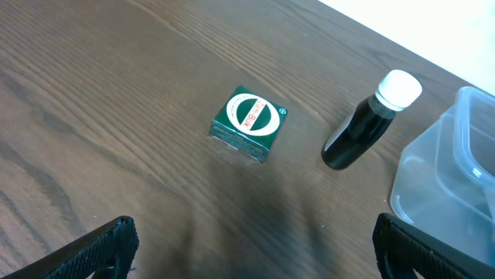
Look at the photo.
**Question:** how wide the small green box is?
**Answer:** The estimated width of the small green box is 0.060m.

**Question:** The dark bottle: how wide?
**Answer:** Measured across, the dark bottle comes to 0.033m.

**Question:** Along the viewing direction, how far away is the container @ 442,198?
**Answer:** The camera sees the container @ 442,198 at a depth of 0.223m.

